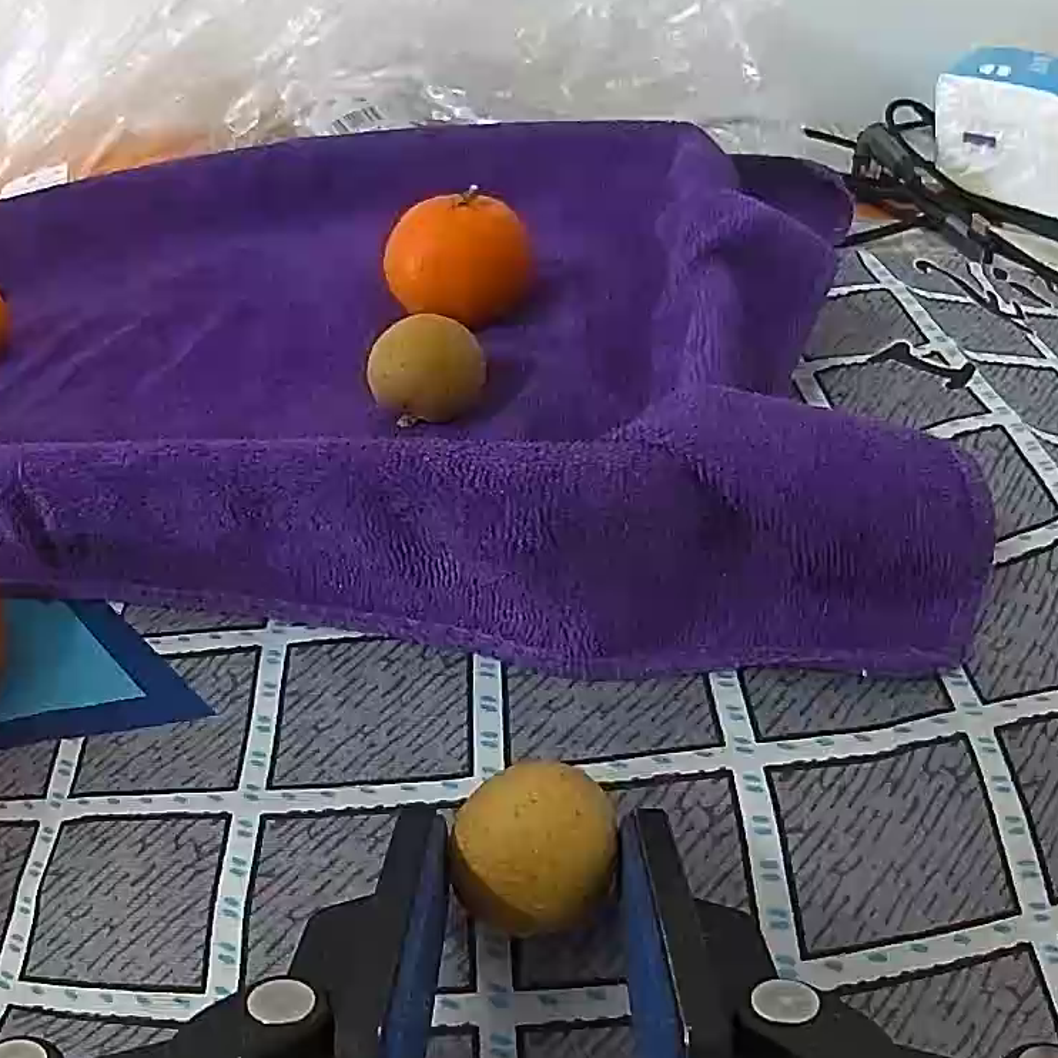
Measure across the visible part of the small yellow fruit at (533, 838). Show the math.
Actual size ≈ 2.3 cm
Edges: (533, 762), (533, 937)
Size in the image = 937 − 762 = 175 px
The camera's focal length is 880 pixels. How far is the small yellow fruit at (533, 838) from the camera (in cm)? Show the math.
Depth = focal length × actual size ÷ size in the image = 880 × 2.3 ÷ 175 = 11.6 cm
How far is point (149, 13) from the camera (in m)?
0.337
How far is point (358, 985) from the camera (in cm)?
7.9
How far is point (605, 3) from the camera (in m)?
0.326
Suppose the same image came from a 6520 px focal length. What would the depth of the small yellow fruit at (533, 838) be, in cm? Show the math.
Depth = focal length × actual size ÷ size in the image = 6520 × 2.3 ÷ 175 = 85.7 cm
